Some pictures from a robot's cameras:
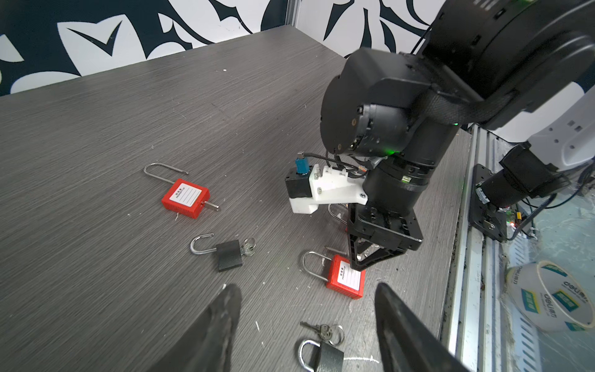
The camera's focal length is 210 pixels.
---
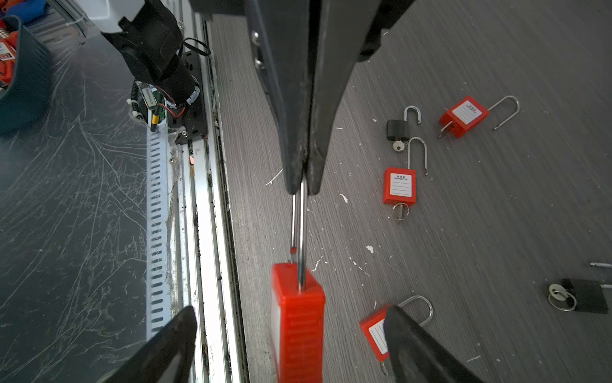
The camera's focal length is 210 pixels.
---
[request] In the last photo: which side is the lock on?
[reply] right
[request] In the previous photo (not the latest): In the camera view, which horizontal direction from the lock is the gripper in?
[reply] right
